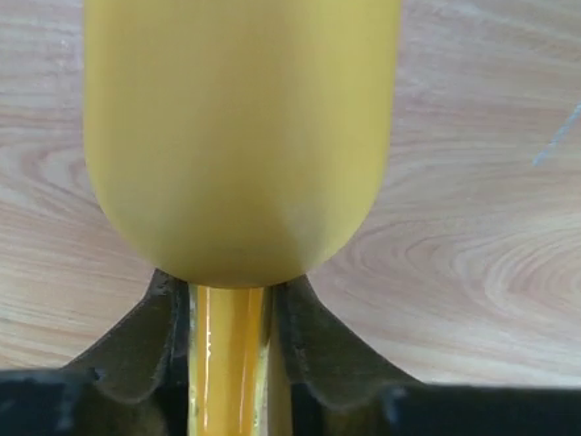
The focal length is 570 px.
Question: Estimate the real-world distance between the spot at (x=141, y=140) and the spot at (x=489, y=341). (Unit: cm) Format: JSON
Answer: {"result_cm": 14.4}

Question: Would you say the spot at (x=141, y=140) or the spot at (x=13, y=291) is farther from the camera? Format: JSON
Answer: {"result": "spot at (x=13, y=291)"}

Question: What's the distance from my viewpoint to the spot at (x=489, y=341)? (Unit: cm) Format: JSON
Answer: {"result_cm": 19.3}

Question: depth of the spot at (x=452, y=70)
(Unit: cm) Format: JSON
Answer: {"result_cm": 13.2}

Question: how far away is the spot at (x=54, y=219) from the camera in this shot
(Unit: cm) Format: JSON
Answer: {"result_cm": 14.9}

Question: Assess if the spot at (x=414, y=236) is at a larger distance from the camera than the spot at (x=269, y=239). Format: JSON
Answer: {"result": true}

